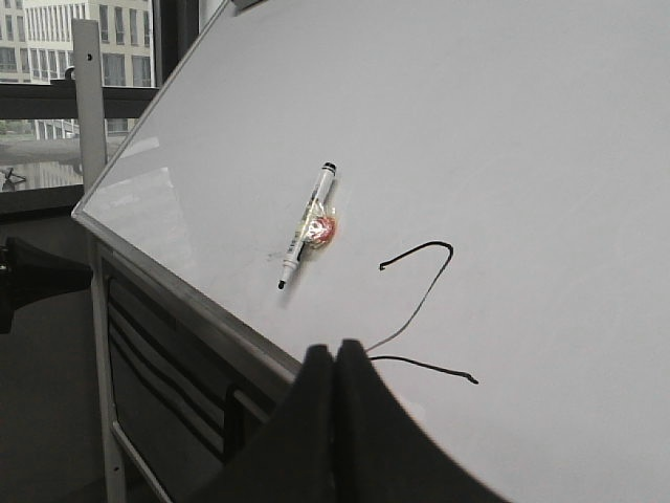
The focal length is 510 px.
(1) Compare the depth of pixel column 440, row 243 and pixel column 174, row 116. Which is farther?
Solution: pixel column 174, row 116
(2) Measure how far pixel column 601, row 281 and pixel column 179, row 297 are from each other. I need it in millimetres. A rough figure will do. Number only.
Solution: 426
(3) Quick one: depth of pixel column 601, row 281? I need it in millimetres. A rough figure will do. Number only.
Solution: 336
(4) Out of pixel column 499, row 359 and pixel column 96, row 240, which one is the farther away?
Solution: pixel column 96, row 240
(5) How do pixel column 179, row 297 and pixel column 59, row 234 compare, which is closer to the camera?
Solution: pixel column 179, row 297
